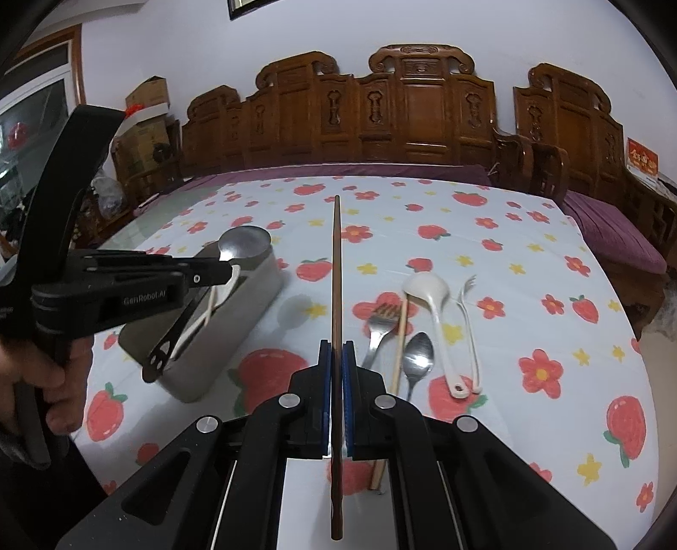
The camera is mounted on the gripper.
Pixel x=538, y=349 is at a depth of 20.6cm.
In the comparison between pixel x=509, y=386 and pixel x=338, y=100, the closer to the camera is pixel x=509, y=386.
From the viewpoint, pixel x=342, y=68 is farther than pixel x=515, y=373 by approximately 89.6cm.
